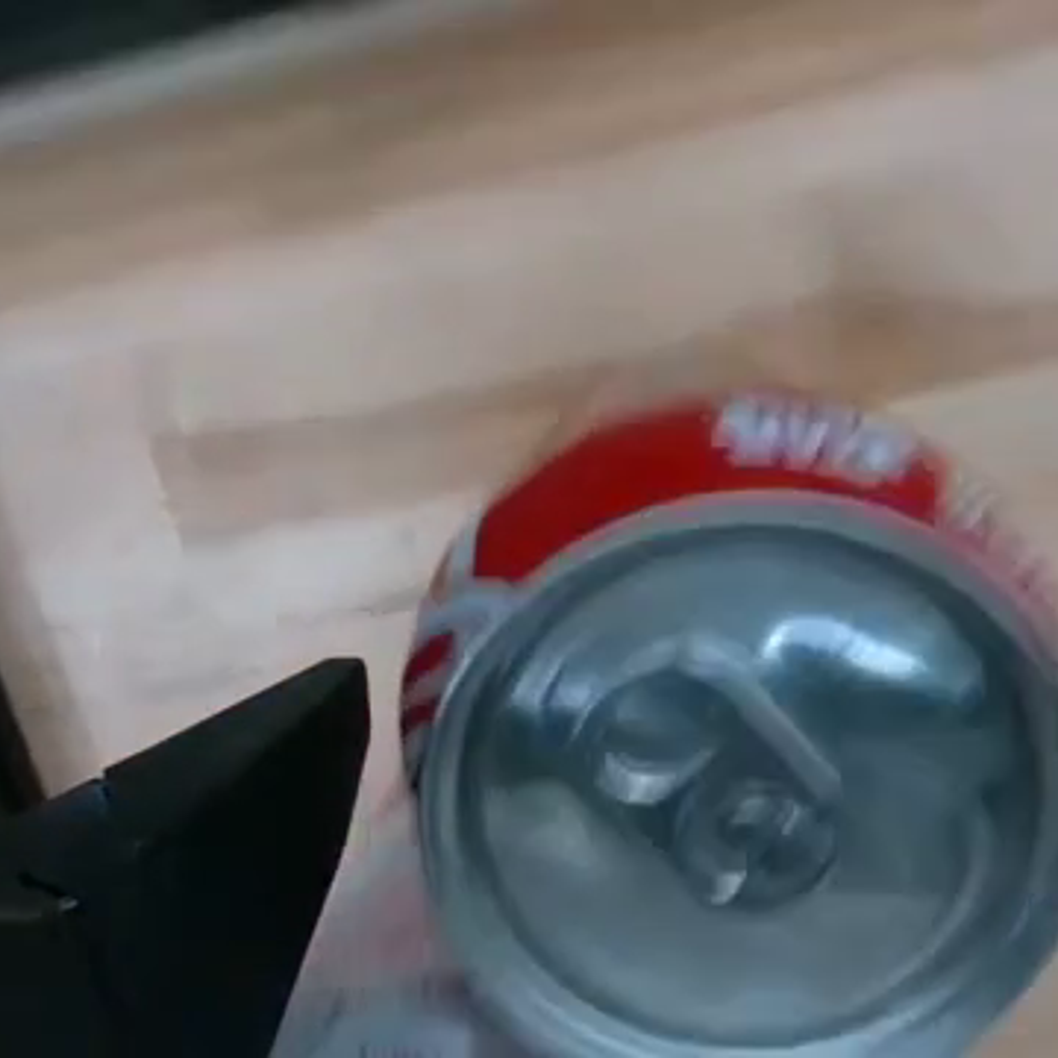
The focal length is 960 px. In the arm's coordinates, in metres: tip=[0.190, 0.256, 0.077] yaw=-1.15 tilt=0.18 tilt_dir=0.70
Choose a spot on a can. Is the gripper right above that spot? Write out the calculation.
Can: pixel (830, 645)
Spot straight below the gripper: (699, 702)
Error right in the picture ≈ 0.009 m
Error up in the picture ≈ 0.016 m
Picture right, in the arm's axes = (cos(yaw), sin(yaw)) = (cos(-1.15), sin(-1.15)) = (0.408, -0.913)
Picture up, in the arm's axes = (-sin(yaw), cos(yaw)) = (0.913, 0.408)
Move = error right × picture right + error up × picture up = 0.009 × (0.408, -0.913) + 0.016 × (0.913, 0.408) = (0.018, -0.002) m
Goal = tip + move = (0.190, 0.256) + (0.018, -0.002) = (0.208, 0.254) m
Length of the move = √(0.018² + (-0.002)²) = 0.018 m
Lined up (within 0.02 m)? 0.018 < 0.02, so yes
